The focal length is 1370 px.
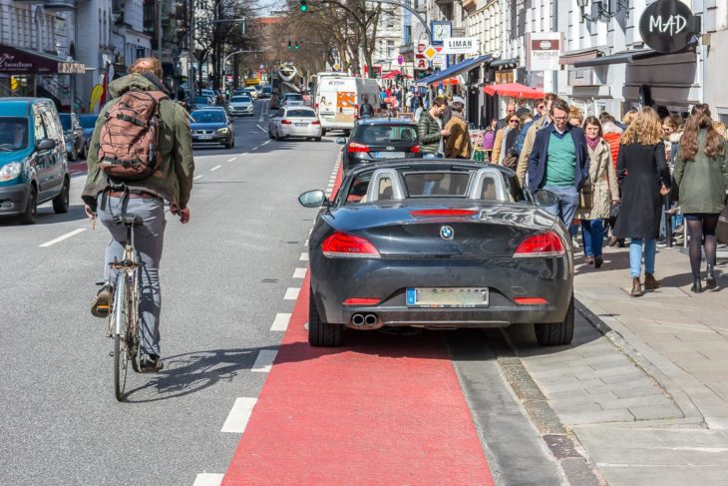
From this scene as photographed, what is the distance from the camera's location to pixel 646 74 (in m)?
27.2

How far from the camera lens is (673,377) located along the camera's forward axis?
786 cm

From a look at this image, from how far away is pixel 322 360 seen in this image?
29.0ft

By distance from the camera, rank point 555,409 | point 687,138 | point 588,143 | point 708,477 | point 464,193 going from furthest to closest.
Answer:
1. point 588,143
2. point 687,138
3. point 464,193
4. point 555,409
5. point 708,477

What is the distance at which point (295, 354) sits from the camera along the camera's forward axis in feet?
29.5

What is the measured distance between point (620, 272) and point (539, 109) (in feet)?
20.6

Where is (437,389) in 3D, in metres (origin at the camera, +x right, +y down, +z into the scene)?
(0.42, 0.85, 7.93)

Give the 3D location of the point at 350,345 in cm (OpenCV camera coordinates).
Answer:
(-9, 71, 949)

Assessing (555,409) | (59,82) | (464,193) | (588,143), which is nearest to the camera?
(555,409)

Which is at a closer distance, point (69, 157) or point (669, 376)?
point (669, 376)

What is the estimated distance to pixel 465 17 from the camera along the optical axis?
241ft

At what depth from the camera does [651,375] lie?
7930mm

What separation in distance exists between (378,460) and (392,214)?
2.80 metres

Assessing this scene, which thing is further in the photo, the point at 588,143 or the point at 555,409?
the point at 588,143

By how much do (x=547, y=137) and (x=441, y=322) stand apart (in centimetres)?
498

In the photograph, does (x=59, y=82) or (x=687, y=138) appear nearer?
(x=687, y=138)

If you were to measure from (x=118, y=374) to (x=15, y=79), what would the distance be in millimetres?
48877

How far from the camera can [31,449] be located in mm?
6250

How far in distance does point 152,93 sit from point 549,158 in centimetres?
639

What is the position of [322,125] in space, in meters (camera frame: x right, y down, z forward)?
(-1.92, -5.46, 63.59)

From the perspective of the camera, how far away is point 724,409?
276 inches

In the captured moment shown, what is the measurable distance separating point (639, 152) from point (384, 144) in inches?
530

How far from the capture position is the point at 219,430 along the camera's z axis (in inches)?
265
